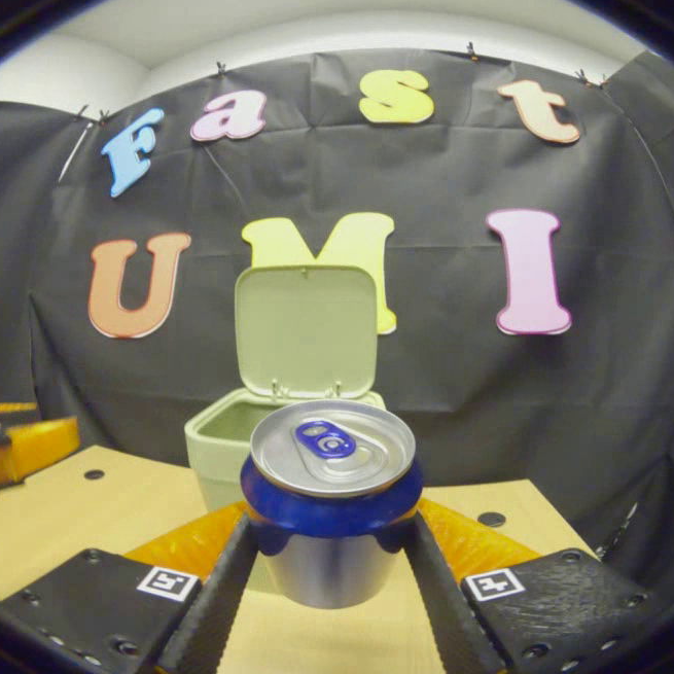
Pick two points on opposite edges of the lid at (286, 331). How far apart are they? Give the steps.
Physical size ≈ 18.7 cm
Edge pixels: (237, 331), (376, 331)
Size in the image = 376 - 237 = 139 px
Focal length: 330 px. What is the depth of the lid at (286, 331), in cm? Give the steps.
Distance from the camera = focal length * physical size / size in the image = 330 * 18.7 / 139 = 44.4 cm
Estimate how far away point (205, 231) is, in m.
0.687
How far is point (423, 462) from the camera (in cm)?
65.6
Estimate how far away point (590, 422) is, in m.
0.557
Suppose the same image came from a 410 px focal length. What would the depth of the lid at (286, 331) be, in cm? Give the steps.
Distance from the camera = focal length * physical size / size in the image = 410 * 18.7 / 139 = 55.2 cm
